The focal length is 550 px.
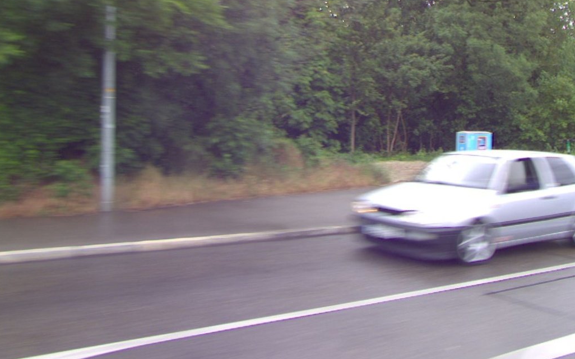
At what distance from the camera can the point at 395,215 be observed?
7.87 m

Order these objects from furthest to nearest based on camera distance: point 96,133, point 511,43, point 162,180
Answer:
point 511,43
point 162,180
point 96,133

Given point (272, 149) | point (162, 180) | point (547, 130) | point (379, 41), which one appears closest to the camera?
point (162, 180)

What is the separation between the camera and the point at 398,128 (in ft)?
93.7

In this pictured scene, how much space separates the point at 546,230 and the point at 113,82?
7.93 meters

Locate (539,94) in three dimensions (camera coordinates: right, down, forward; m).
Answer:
(12.26, -3.99, 27.10)

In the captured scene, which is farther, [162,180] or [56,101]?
[162,180]

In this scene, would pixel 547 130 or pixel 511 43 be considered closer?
pixel 547 130

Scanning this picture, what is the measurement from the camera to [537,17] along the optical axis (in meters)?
26.4

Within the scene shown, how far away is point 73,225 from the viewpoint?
999cm

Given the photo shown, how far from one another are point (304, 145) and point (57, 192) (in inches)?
296

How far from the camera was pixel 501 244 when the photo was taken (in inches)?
288

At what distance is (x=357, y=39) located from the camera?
22.8 meters

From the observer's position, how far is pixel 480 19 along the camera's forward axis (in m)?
25.9

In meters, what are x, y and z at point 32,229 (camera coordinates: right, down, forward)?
(-4.54, 0.86, 9.77)

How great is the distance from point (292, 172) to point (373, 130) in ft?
44.3

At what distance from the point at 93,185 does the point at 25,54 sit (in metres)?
2.53

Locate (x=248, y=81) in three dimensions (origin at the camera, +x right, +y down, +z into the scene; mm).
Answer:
(-927, -2221, 12838)

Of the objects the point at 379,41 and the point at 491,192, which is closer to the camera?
the point at 491,192

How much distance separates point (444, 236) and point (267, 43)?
6.63 metres

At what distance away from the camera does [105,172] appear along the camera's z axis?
951cm

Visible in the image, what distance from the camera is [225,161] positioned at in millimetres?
12200

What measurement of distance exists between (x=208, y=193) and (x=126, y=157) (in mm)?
1789
